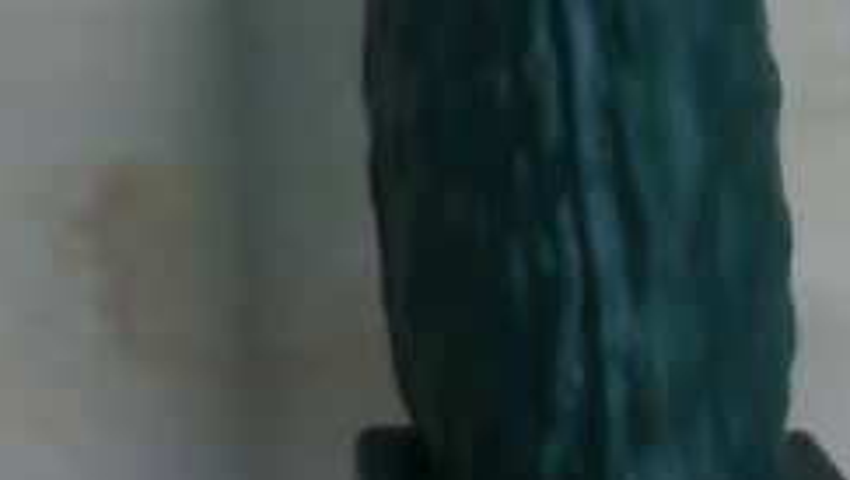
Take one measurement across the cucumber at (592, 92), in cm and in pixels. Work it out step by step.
Actual span ≈ 3.1 cm
Opposite edges: (369, 110), (773, 78)
Apparent span = √((773 - 369)² + (110 - 78)²) = 405 px
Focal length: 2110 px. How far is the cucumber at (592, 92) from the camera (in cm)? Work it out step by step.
Distance from the camera = focal length · actual span / apparent span = 2110 · 3.1 / 405 = 16.2 cm
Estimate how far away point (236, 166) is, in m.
0.257
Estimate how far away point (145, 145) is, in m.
0.259
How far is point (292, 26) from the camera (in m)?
0.262
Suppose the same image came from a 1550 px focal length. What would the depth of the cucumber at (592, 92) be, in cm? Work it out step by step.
Distance from the camera = focal length · actual span / apparent span = 1550 · 3.1 / 405 = 11.9 cm
